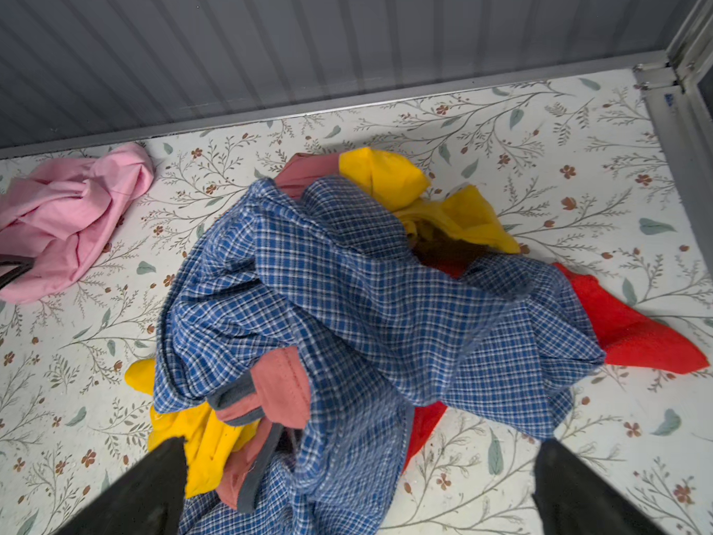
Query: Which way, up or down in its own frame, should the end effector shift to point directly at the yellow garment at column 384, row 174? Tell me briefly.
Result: The gripper should go up.
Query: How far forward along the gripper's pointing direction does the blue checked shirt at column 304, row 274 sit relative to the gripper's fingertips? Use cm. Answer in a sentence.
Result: In the gripper's forward direction, the gap from the tips to the blue checked shirt at column 304, row 274 measures 10.1 centimetres.
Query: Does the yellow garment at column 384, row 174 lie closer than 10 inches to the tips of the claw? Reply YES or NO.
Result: YES
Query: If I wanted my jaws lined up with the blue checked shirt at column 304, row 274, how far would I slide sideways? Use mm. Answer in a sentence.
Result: The TCP must translate sideways to align with the blue checked shirt at column 304, row 274, by 27 millimetres to the left.
